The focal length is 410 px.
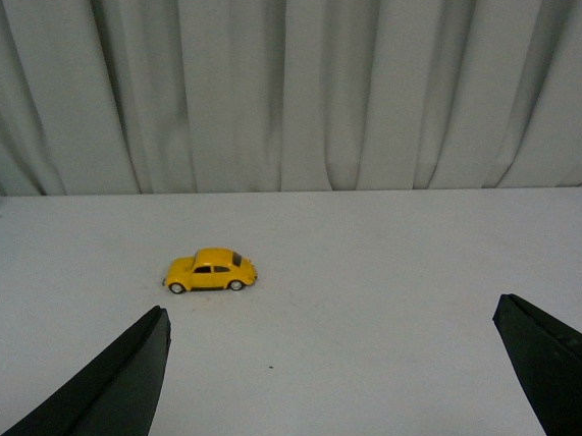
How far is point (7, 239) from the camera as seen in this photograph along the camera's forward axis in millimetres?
595

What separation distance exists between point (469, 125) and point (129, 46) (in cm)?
48.7

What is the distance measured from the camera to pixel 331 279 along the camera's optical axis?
20.24 inches

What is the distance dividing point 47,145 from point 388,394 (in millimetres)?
582

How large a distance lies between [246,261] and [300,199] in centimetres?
25.3

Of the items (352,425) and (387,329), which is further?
(387,329)

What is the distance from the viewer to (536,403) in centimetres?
8.6

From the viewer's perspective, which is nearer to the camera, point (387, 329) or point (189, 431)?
point (189, 431)

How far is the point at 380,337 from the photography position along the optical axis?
0.431 m

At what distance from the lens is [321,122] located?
0.596 meters

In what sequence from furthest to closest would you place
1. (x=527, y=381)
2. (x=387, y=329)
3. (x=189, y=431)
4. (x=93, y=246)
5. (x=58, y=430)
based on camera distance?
(x=93, y=246) → (x=387, y=329) → (x=189, y=431) → (x=527, y=381) → (x=58, y=430)

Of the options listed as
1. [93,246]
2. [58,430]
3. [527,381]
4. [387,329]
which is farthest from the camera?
[93,246]

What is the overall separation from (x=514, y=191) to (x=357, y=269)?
371mm

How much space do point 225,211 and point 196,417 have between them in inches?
14.13

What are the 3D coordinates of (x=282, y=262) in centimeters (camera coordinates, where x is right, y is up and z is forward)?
(-1.1, -5.9, 54.6)

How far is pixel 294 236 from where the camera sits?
1.961 ft

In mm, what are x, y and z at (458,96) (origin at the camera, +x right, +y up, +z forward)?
(237, 173, 578)

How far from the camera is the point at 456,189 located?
0.707m

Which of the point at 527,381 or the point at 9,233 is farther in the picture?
the point at 9,233

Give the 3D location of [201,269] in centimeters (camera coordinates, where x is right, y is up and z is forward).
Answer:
(-9.7, -5.6, 43.8)

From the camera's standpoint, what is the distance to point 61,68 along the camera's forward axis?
1.730 feet

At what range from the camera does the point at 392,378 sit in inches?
15.28

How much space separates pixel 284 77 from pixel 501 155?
1.199 ft
